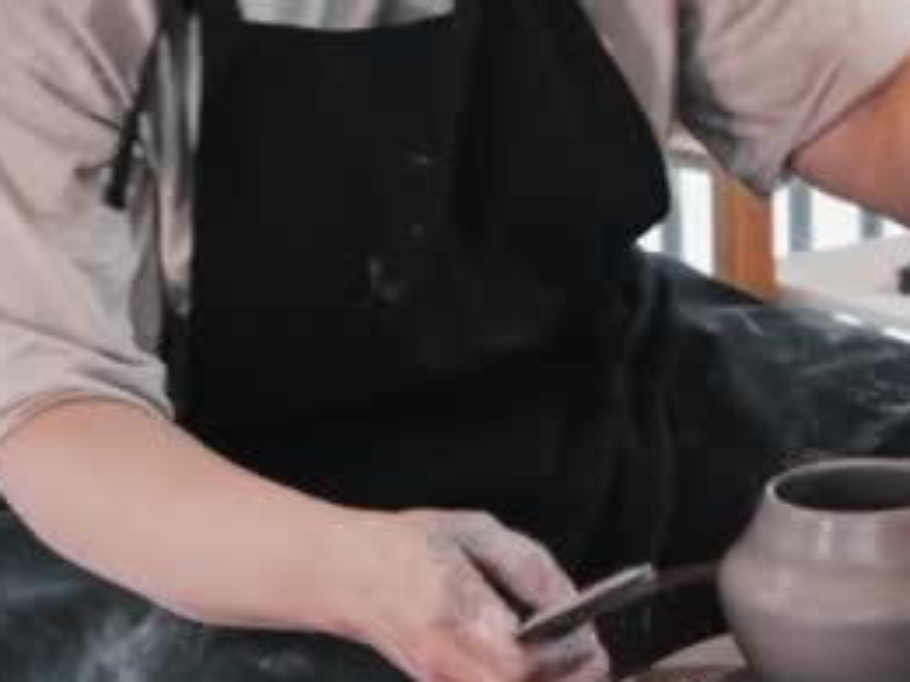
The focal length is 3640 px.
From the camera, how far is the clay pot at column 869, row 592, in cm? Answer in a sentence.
Measured from the camera, the clay pot at column 869, row 592 is 173.3 cm away.

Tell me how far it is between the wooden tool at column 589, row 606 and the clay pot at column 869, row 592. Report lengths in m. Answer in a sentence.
From the wooden tool at column 589, row 606 to the clay pot at column 869, row 592 it is 0.153 m.

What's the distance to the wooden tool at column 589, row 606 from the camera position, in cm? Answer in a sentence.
From the lens, the wooden tool at column 589, row 606 is about 164.9 cm away.

